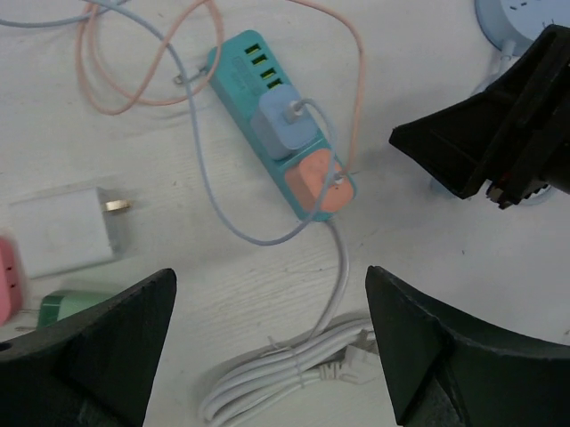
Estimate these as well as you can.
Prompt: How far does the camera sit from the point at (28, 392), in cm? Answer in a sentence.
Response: Measured from the camera, the point at (28, 392) is 6.4 centimeters away.

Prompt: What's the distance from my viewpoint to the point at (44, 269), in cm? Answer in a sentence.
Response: The distance between the lens and the point at (44, 269) is 23.0 centimeters.

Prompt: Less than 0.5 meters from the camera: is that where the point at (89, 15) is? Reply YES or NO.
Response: YES

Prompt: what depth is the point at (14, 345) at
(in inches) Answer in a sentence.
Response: The depth of the point at (14, 345) is 3.0 inches.

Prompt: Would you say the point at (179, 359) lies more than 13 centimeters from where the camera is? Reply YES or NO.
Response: YES

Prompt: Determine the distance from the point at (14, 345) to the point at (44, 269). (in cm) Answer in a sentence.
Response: In the real scene, the point at (14, 345) and the point at (44, 269) are separated by 18.5 centimeters, point to point.

